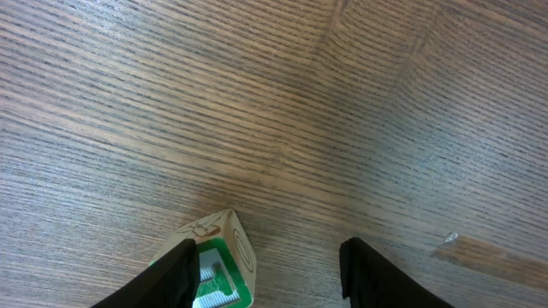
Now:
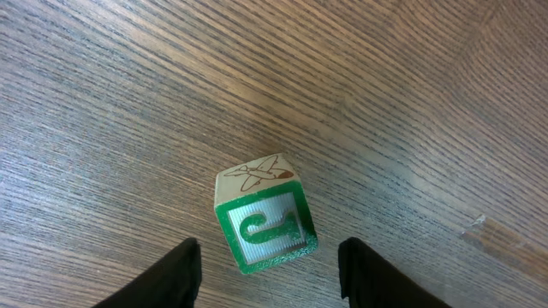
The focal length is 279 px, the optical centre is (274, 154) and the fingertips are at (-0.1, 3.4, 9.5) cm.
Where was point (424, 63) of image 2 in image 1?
[357, 102]
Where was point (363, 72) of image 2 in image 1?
[294, 121]
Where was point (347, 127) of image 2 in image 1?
[289, 173]
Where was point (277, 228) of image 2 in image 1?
[209, 284]
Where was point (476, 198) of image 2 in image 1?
[443, 217]
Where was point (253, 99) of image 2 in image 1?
[192, 163]
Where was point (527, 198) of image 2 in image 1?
[501, 210]
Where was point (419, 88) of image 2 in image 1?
[357, 126]
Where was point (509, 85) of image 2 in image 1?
[457, 107]
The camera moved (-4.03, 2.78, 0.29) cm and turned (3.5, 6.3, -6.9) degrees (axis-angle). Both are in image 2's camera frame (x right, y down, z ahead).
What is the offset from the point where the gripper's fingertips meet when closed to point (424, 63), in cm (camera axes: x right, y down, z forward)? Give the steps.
Same point in image 1: (357, 102)
Lens distortion: small
Corrected for the turn = (357, 102) rotated by (-3.5, -6.3, 6.9) degrees = (328, 129)
Parallax in x = 328 − 424 = -96 px
Pixels from centre = 328 − 274 = 54 px
Depth = (focal length × move right − pixels from centre × move ahead) ÷ parallax = (279 × (-4.03) − 54 × 0.29) ÷ (-96) = (-1124.37 − 15.66) ÷ (-96) = -1140.03 ÷ (-96) = 11.9 cm
Right of the camera = (x − centre x) × depth ÷ focal length = (424 − 274) × 11.9 ÷ 279 = 6.4 cm
Down from the camera = (y − centre y) × depth ÷ focal length = (63 − 154) × 11.9 ÷ 279 = -3.9 cm
From the fingertips = (right, down, depth) − fingertips = (6.4, -3.9, 11.9) − (-0.1, 3.4, 9.5) = (6.5, -7.3, 2.4) cm
Would closing now pinch that exact spot? no
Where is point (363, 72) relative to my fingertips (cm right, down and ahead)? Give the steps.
Same point in image 1: (294, 121)
Lens distortion: small
Corrected for the turn = (294, 121) rotated by (-3.5, -6.3, 6.9) degrees = (266, 139)
Parallax in x = 266 − 363 = -97 px
Pixels from centre = 266 − 274 = -8 px
Depth = (focal length × move right − pixels from centre × move ahead) ÷ parallax = (279 × (-4.03) − (-8) × 0.29) ÷ (-97) = (-1124.37 − (-2.32)) ÷ (-97) = -1122.05 ÷ (-97) = 11.6 cm
Right of the camera = (x − centre x) × depth ÷ focal length = (363 − 274) × 11.6 ÷ 279 = 3.7 cm
Down from the camera = (y − centre y) × depth ÷ focal length = (72 − 154) × 11.6 ÷ 279 = -3.4 cm
From the fingertips = (right, down, depth) − fingertips = (3.7, -3.4, 11.6) − (-0.1, 3.4, 9.5) = (3.8, -6.8, 2.1) cm
Would closing now pinch that exact spot? no
